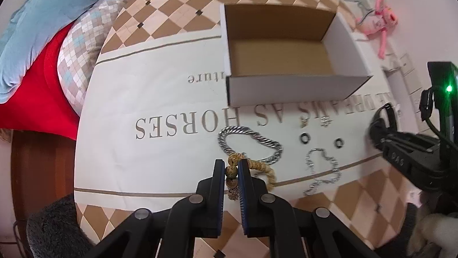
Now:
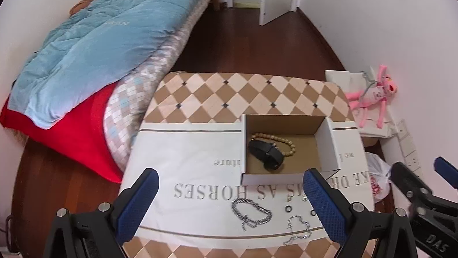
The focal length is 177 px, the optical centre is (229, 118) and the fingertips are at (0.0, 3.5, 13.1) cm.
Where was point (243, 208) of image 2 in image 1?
[236, 142]
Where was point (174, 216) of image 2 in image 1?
[138, 168]
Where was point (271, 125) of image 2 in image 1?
[262, 21]
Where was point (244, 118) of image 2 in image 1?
[222, 10]
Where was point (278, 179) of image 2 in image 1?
[284, 86]
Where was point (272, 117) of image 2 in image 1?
[263, 8]
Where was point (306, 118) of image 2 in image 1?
[310, 12]
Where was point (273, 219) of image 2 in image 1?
[285, 157]
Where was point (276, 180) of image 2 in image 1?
[282, 89]
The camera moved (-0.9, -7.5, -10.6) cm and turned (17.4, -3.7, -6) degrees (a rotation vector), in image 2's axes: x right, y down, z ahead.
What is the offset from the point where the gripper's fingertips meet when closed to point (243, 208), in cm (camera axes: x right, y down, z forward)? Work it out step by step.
In image 1: (236, 142)
Lens distortion: small
With the camera's turn undone = (236, 142) rotated by (-17.4, 3.7, 6) degrees = (243, 202)
Shift in y = 202 - 208 = -6 px, too small to triangulate
Depth by eye ≈ 29.8 cm
Right of the camera ≈ 2.5 cm
Down from the camera ≈ 16.8 cm
Offset = (right, down, depth) - fingertips = (2.5, 16.8, 29.8) - (0.0, 3.5, 13.1) = (2.5, 13.3, 16.7) cm
Would the fingertips close on that exact spot? no
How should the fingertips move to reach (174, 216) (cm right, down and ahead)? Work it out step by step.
In image 1: (138, 168)
Lens distortion: significant, but it mostly cancels in the depth
With the camera's turn undone = (138, 168) rotated by (-17.4, 3.7, 6) degrees = (133, 220)
Shift in x = 133 - 174 = -41 px
Pixels from centre = 133 - 229 = -96 px
Depth = (focal length · move right - pixels from centre · move ahead) / shift = (177 · (-0.9) - (-96) · (-10.6)) / (-41) = (-159.3 - 1017.6) / (-41) = -1176.9 / (-41) = 28.7 cm
Right of the camera ≈ -10.5 cm
Down from the camera ≈ 18.5 cm
Offset = (right, down, depth) - fingertips = (-10.5, 18.5, 28.7) - (0.0, 3.5, 13.1) = (-10.5, 15.0, 15.6) cm
Would the fingertips close on that exact spot? no
